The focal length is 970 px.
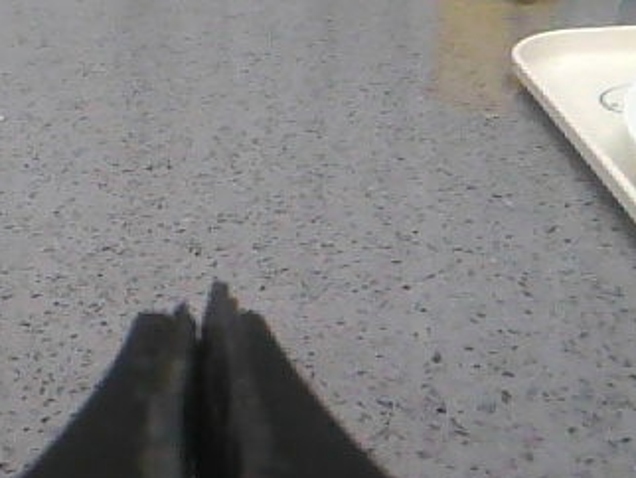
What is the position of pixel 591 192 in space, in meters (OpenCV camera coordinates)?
(0.092, -0.016, 0.342)

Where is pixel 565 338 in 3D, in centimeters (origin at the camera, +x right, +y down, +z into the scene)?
(6.4, 2.5, 26.6)

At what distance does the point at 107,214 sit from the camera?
325 millimetres

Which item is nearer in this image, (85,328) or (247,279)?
(85,328)

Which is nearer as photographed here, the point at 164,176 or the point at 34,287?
the point at 34,287

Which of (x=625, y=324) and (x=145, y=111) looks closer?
(x=625, y=324)

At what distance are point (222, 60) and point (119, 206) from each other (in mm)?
159

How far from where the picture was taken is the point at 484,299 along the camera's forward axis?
0.282 m

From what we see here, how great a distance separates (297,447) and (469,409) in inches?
6.39

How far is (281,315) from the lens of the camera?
10.75 inches

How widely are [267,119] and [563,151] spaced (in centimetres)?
11.5

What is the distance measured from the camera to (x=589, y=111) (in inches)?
15.79

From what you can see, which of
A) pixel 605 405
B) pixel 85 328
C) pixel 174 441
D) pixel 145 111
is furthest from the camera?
pixel 145 111

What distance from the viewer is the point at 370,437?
0.231 metres

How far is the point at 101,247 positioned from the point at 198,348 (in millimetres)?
198

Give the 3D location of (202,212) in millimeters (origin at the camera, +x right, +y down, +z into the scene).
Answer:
(-39, -9, 326)

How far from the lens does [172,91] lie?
0.428m

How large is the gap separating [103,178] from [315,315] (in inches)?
4.58

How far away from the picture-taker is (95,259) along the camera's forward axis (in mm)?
299

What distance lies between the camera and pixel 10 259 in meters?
0.298

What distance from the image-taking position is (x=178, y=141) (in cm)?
38.0

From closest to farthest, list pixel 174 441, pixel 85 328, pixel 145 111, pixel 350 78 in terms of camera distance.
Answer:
pixel 174 441, pixel 85 328, pixel 145 111, pixel 350 78

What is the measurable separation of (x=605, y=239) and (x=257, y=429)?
0.246 meters
